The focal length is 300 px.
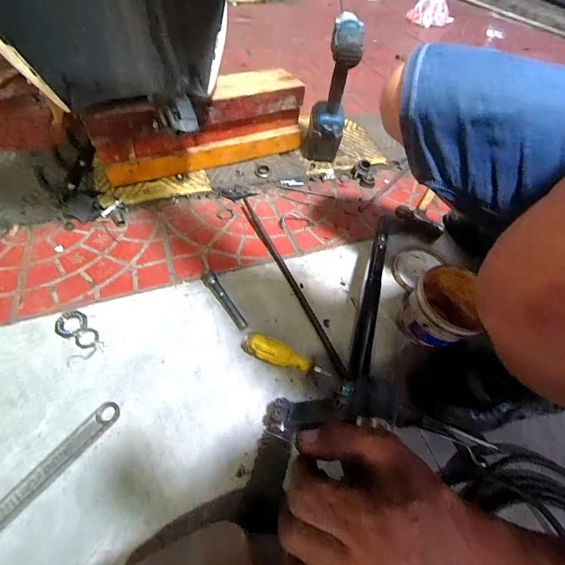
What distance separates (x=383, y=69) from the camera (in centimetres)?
135.0

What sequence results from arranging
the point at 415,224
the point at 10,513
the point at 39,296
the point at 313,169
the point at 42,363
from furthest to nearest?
the point at 313,169
the point at 415,224
the point at 39,296
the point at 42,363
the point at 10,513

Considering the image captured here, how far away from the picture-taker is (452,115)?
37.7 cm

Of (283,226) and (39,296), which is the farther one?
(283,226)

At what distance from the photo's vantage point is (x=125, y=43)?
19.90 inches

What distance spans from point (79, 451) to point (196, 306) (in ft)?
0.831

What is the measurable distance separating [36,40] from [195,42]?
9.31 inches

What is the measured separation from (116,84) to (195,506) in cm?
67.3

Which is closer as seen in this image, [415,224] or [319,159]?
[415,224]

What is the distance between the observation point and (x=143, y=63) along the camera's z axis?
53.1cm

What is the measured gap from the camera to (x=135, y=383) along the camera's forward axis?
45.2 centimetres

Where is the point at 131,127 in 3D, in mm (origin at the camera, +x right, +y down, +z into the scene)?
(-296, -305, 591)

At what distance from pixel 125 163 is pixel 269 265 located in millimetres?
383

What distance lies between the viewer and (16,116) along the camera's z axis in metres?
0.923

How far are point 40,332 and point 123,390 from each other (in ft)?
0.559

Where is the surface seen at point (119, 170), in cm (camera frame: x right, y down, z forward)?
(-34.9, -24.0, 64.6)

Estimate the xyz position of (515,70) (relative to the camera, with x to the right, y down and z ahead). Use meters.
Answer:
(0.278, -0.253, 0.358)

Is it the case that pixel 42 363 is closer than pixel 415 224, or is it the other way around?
pixel 42 363

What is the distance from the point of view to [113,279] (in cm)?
54.9

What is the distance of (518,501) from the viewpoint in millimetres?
417

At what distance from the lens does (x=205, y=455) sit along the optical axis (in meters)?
0.402

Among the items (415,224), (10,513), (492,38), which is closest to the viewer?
(10,513)

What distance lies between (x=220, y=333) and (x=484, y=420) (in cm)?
43.5
